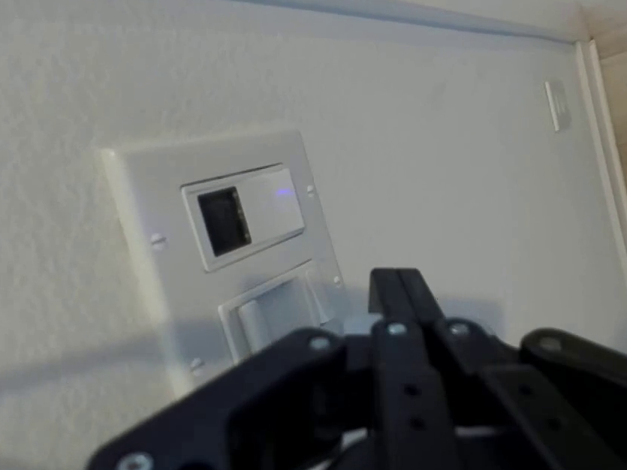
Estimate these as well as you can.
I'd like the distance from the camera to the spot at (91, 287). (Unit: inches) No need to be exact. Reply in plain English.
Answer:
The spot at (91, 287) is at a depth of 7 in.
Based on this photo, what's the distance between the spot at (480, 247) and the spot at (91, 287) in inches? No need to be exact. Reply in plain English.
Answer:
Measured in 3D, the distance from the spot at (480, 247) to the spot at (91, 287) is 14 in.
Please tell me the depth of the spot at (579, 424) as seen from the camera. (Unit: inches) No need to be exact. Reply in plain English.
Answer:
Relative to the camera, the spot at (579, 424) sits at a depth of 4 in.
Does the gap between the lens and the spot at (306, 341) exceed 2 in?
Answer:
yes
camera to the spot at (83, 103) distance pls
(Unit: inches) No need to be exact. Reply in plain English.
Answer:
The spot at (83, 103) sits 7 in from the camera.
Looking at this photo, would you say the spot at (381, 324) is nearer to the camera than the spot at (526, 103)?
Answer:
yes
What's the camera's distance to the spot at (480, 247) in inches? No need to be exact. Reply in plain English.
Answer:
Measured from the camera, the spot at (480, 247) is 18 in away.
What is the direct line distance between the spot at (579, 424) and the spot at (526, 103) in inches? No need to be exact. Reply in plain English.
Answer:
From the spot at (579, 424) to the spot at (526, 103) it is 25 in.
